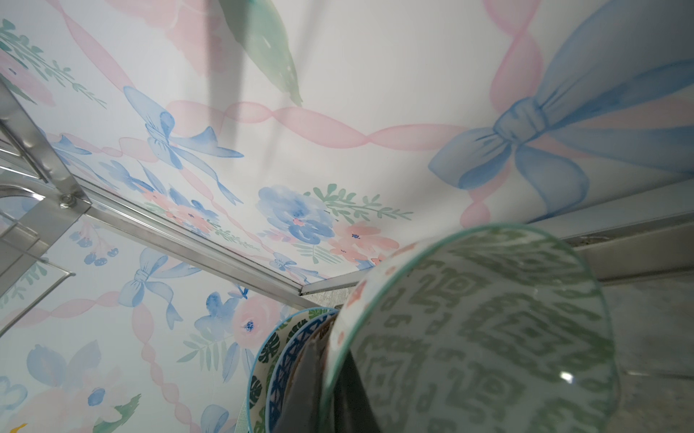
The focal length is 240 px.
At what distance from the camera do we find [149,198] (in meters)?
0.58

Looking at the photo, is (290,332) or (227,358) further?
(227,358)

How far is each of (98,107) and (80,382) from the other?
1.809 ft

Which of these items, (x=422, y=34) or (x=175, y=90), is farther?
(x=175, y=90)

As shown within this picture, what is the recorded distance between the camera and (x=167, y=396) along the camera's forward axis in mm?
575

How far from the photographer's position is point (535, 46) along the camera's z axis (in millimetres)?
130

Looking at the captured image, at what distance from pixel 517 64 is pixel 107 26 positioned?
1.082 feet

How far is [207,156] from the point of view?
340 millimetres

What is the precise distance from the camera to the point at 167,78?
0.25 m

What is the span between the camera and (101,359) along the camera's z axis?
21.38 inches

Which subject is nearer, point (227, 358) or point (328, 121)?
point (328, 121)

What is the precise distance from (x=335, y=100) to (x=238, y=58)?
0.09 metres

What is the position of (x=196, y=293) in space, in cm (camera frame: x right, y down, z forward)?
(-35.9, 19.8, 66.7)

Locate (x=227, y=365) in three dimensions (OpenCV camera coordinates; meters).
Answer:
(-0.267, 0.372, 0.647)

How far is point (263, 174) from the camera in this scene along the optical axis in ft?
1.07

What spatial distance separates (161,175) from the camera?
0.45 m

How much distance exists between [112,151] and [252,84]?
389 mm

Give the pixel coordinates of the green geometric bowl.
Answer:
[488,337]
